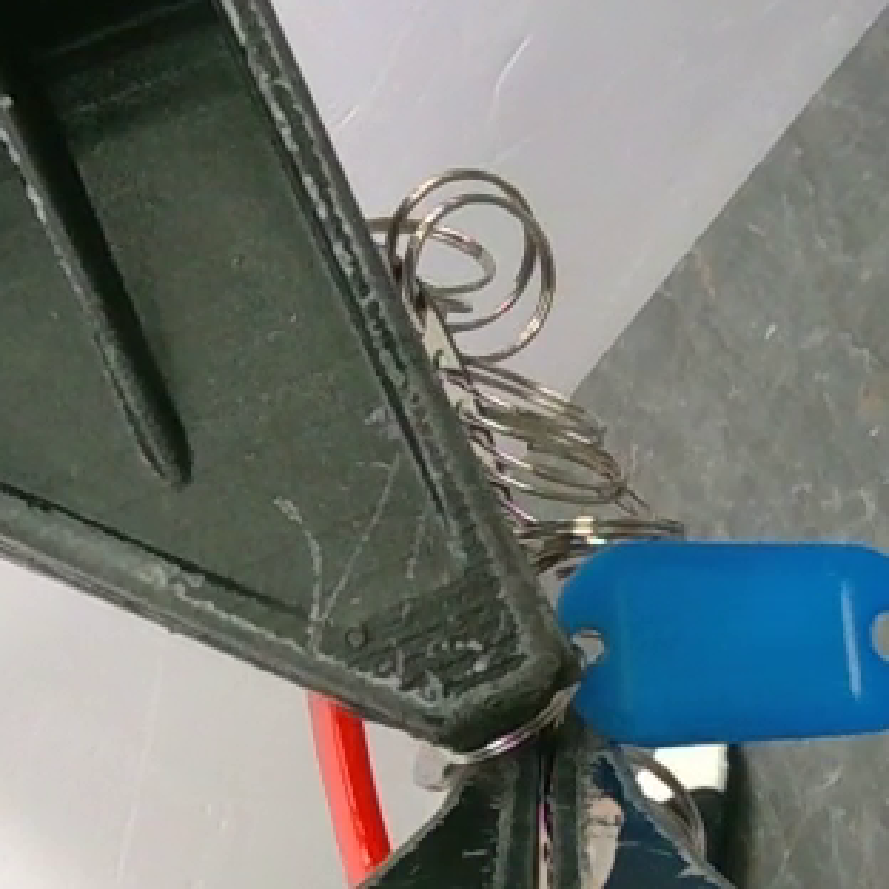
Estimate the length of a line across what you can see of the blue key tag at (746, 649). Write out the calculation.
True size ≈ 2.0 cm
Opposite edges: (746, 545), (746, 739)
Apparent size = 739 - 545 = 194 px
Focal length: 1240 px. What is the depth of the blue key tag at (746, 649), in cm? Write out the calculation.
Distance = focal length · true size / apparent size = 1240 · 2.0 / 194 = 12.8 cm
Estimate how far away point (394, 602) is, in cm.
10.1
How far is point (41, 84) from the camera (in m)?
0.11
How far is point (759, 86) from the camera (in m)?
0.81
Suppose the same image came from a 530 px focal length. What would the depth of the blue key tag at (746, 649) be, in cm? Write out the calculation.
Distance = focal length · true size / apparent size = 530 · 2.0 / 194 = 5.5 cm
